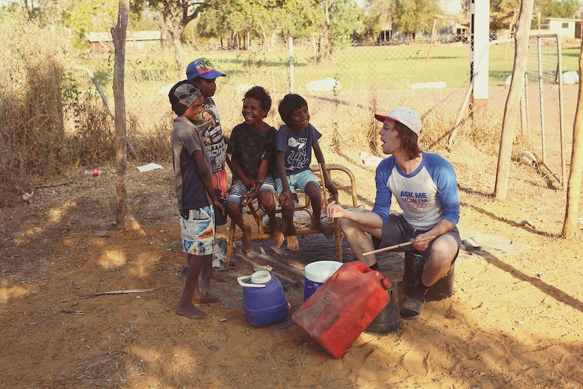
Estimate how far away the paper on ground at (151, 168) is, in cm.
814.8
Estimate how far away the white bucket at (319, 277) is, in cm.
361.3
